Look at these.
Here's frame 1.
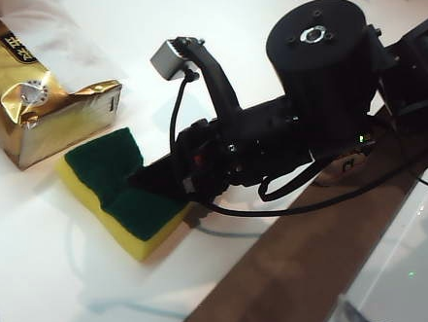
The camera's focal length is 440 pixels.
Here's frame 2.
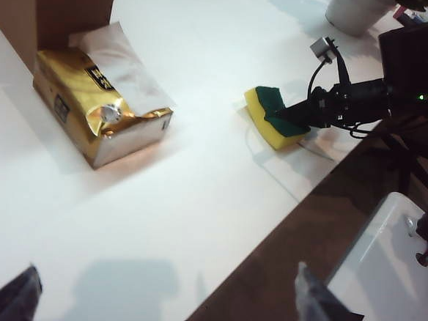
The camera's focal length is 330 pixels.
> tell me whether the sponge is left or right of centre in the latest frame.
right
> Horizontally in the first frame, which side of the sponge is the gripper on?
right
